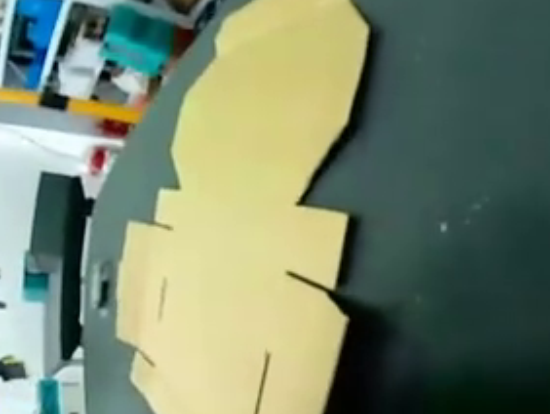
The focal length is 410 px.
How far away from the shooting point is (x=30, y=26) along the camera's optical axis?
2430 millimetres

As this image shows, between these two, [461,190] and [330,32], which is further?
[330,32]

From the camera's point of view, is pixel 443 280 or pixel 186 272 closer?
pixel 443 280

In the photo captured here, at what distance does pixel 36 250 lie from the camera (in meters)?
1.266

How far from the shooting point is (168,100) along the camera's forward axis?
0.508 m

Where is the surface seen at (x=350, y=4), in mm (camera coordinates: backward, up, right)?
(-234, 131, 44)

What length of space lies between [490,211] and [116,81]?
3.447 m

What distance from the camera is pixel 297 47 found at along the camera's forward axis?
0.271 metres

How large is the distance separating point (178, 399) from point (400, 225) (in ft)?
0.854

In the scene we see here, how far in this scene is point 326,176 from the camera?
0.722 feet

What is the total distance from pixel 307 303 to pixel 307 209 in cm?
5.1

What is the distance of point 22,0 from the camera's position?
2167 mm

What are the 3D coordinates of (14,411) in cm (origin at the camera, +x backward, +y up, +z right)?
(-229.4, -137.1, -197.6)

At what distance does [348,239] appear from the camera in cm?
19.7

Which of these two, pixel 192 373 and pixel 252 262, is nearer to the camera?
pixel 252 262

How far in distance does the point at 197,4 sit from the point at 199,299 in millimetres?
2813

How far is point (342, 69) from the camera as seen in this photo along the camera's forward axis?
22.5 centimetres
